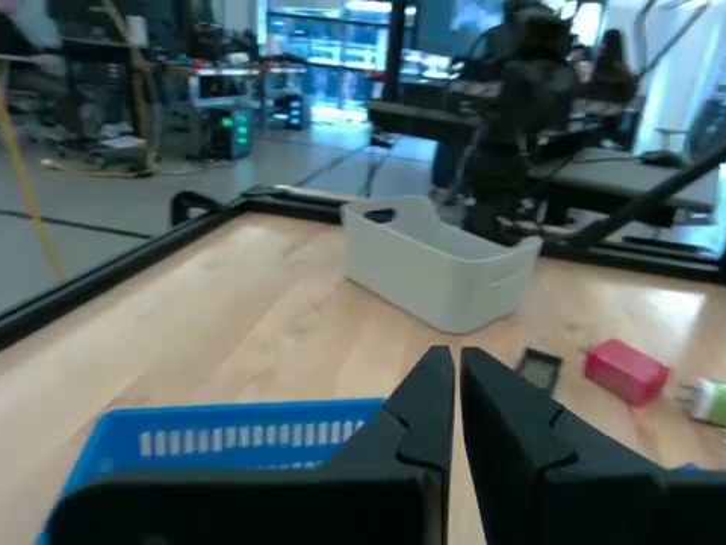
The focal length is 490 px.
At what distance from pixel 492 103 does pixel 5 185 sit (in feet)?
13.51

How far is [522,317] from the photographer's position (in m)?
0.52

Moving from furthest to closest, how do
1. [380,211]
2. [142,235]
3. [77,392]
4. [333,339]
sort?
[142,235] → [380,211] → [333,339] → [77,392]

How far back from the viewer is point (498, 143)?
646 millimetres

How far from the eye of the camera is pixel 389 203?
2.023 feet

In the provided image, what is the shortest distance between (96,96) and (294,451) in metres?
4.52

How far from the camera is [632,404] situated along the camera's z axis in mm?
389

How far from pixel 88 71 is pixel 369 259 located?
14.053ft

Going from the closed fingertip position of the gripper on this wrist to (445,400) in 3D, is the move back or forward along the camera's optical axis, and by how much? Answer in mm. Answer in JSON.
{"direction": "back", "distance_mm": 31}

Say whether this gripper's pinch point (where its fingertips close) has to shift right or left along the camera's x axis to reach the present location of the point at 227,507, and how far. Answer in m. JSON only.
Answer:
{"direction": "left", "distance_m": 0.030}

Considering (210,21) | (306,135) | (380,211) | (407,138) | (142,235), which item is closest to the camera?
(380,211)

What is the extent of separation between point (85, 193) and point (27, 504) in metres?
3.81

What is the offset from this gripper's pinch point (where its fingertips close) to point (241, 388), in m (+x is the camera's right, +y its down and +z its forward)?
(-0.112, 0.068, 0.275)

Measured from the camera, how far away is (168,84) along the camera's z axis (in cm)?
451.8

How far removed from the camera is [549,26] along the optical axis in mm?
461

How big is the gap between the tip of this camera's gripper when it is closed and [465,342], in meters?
0.37

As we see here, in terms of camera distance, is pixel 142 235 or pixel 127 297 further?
pixel 142 235

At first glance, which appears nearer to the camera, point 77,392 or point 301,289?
point 77,392

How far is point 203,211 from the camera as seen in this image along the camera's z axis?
2.370ft

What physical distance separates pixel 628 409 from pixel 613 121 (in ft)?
0.96

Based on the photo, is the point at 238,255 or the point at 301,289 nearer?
the point at 301,289

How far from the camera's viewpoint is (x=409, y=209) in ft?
2.04

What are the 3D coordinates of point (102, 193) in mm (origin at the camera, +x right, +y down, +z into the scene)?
(-1833, -560, 3630)

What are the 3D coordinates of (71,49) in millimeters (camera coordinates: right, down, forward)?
(-2153, -1659, 3841)

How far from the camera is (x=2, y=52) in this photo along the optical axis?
3842 millimetres

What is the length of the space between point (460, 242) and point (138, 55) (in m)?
4.18

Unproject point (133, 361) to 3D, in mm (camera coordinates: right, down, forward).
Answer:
(-181, 71, 406)
